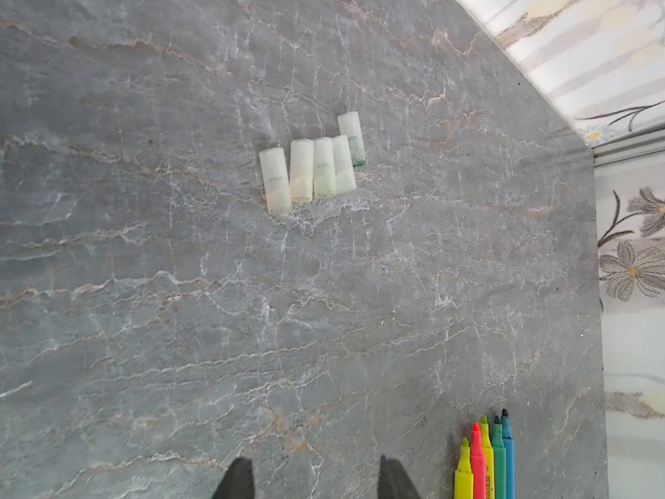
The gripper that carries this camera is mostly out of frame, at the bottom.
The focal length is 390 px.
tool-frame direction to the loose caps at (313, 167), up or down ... up
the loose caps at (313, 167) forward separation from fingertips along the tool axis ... 0.189 metres
